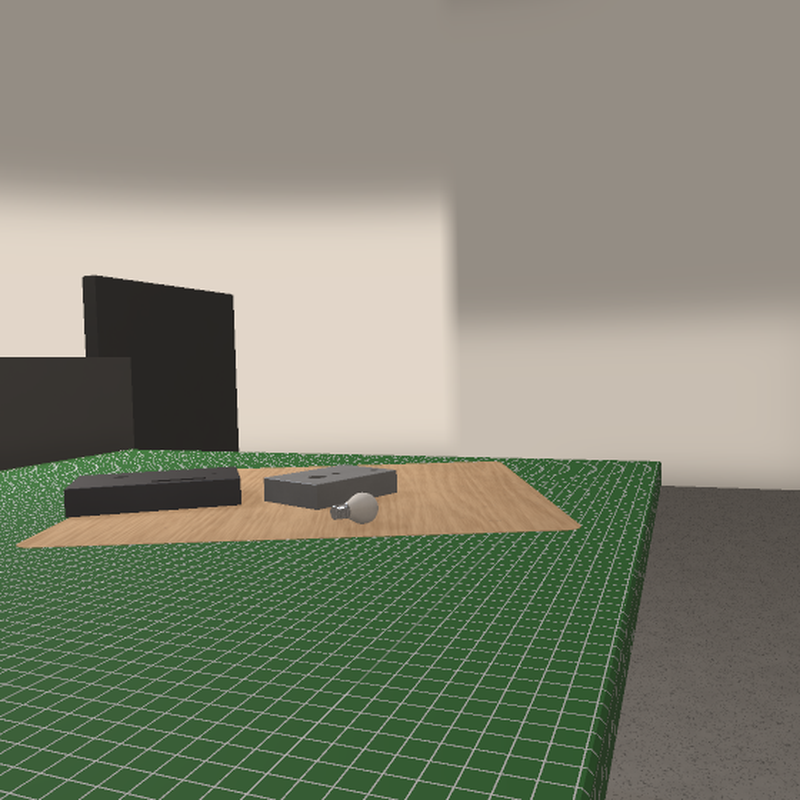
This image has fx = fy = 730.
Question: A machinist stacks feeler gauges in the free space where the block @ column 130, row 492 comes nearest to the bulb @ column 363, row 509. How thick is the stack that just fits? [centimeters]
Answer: 14 centimetres.

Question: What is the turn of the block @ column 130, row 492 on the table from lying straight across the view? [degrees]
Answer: 15 deg.

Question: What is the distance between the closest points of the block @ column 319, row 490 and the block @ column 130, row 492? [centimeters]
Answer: 2 centimetres.

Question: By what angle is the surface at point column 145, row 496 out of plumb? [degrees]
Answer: 0 deg.

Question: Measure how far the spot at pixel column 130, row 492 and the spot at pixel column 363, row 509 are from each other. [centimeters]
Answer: 23 centimetres.

